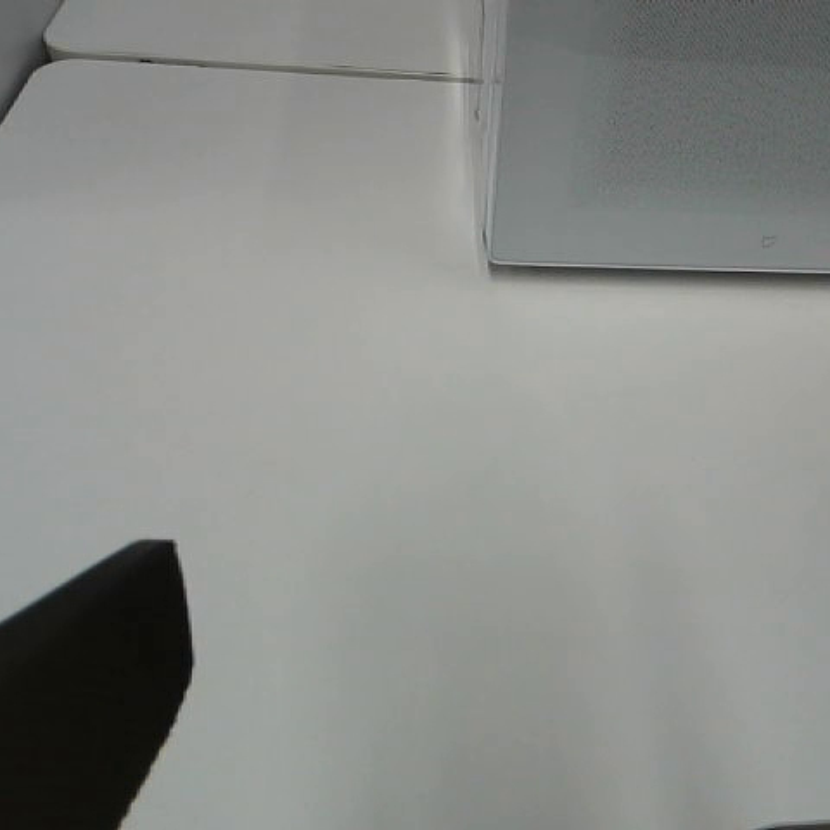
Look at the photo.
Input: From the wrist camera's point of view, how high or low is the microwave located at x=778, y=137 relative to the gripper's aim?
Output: up: 29 mm
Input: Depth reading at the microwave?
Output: 462 mm
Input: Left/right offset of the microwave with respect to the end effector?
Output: right: 136 mm
